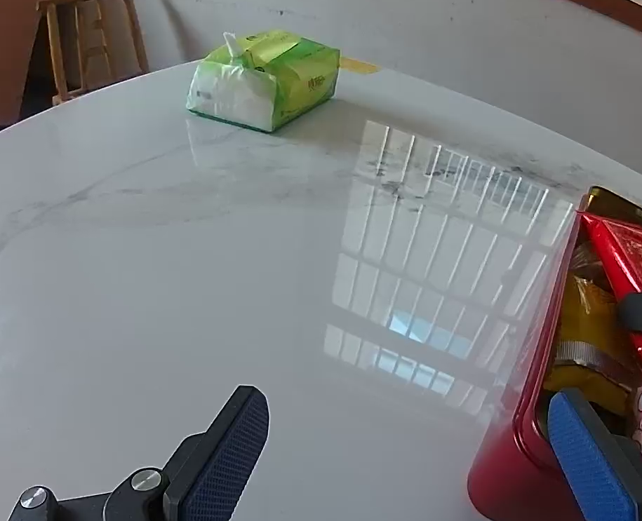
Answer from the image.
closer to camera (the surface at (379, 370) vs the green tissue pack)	the surface at (379, 370)
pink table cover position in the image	not found
